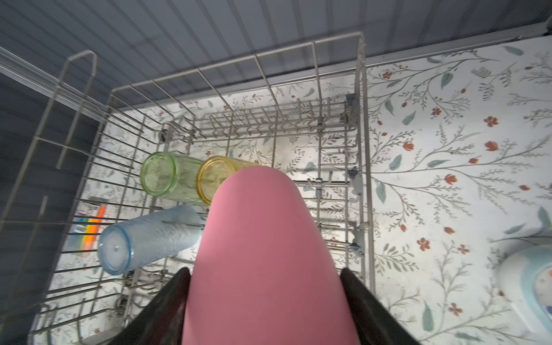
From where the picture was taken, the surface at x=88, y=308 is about forty-eight centimetres away.
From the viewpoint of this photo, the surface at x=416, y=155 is thirty-three centimetres away.
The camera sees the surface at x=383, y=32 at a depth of thirty-eight centimetres.
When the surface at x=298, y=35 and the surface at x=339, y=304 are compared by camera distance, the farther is the surface at x=298, y=35.
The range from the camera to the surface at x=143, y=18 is forty centimetres.
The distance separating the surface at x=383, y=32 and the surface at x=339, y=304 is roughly forty-seven centimetres.
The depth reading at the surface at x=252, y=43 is forty-three centimetres.
